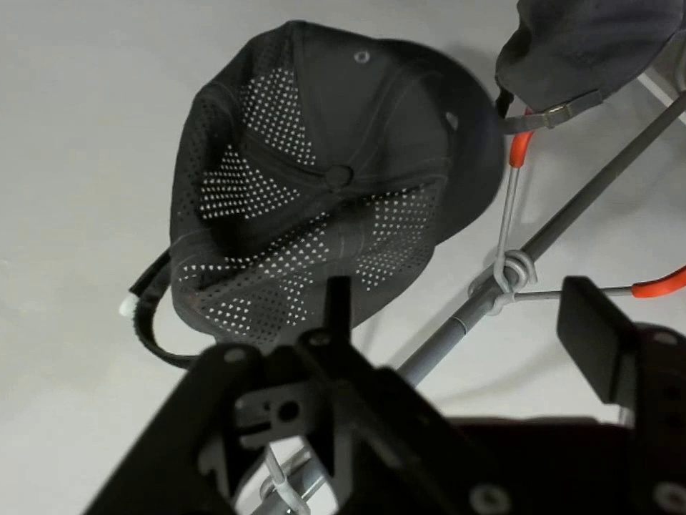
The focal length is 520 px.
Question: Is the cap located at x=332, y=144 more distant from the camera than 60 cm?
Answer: Nope

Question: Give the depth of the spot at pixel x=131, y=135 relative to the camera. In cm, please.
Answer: The camera is 76.4 cm from the spot at pixel x=131, y=135.

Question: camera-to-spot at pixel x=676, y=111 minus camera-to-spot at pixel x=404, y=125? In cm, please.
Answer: by 76.7 cm

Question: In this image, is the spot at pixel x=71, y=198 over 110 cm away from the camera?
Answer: Nope

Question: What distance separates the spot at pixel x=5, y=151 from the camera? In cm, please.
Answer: I'd estimate 69.5 cm.

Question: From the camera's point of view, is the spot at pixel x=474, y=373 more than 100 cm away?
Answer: Nope

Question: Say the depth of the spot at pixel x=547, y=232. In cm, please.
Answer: The camera is 75.8 cm from the spot at pixel x=547, y=232.

